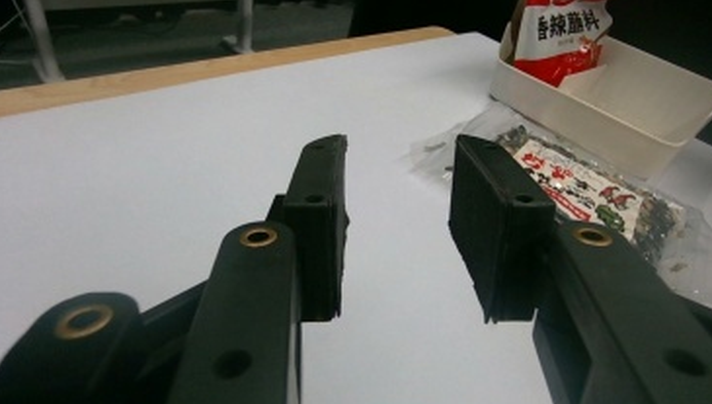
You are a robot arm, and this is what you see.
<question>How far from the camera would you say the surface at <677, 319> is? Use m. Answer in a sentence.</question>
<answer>The surface at <677, 319> lies at roughly 0.055 m from the camera.</answer>
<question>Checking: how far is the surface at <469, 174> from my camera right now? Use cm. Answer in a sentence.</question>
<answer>The estimated depth of the surface at <469, 174> from the camera is 9.8 cm.</answer>
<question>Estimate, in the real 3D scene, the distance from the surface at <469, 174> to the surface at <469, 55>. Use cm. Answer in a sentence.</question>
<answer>The distance of the surface at <469, 174> from the surface at <469, 55> is about 60.4 cm.</answer>
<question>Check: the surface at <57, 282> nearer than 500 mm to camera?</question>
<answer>yes</answer>
